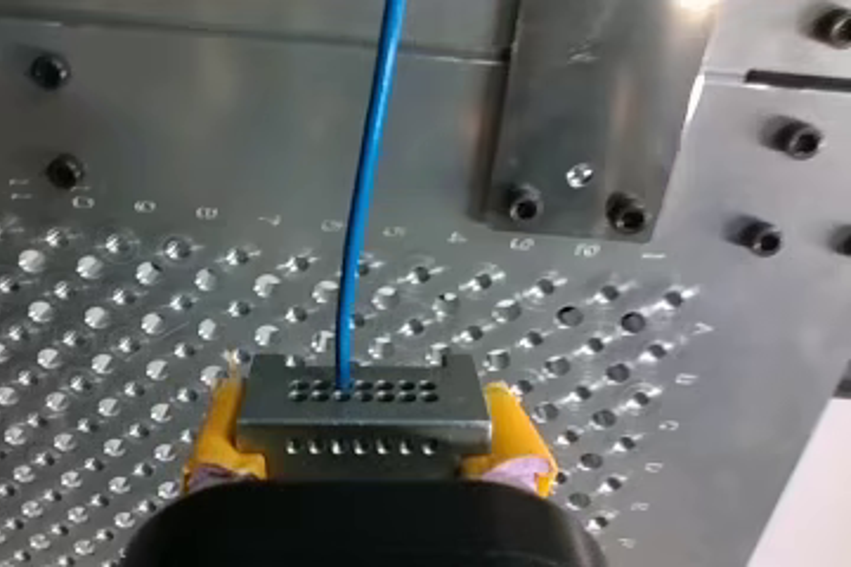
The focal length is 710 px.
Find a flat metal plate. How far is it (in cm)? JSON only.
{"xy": [594, 107], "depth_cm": 19.5}
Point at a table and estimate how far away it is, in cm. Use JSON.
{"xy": [27, 308], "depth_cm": 25.2}
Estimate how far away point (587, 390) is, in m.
0.248
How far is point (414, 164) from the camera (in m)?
0.212
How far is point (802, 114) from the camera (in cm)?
19.5
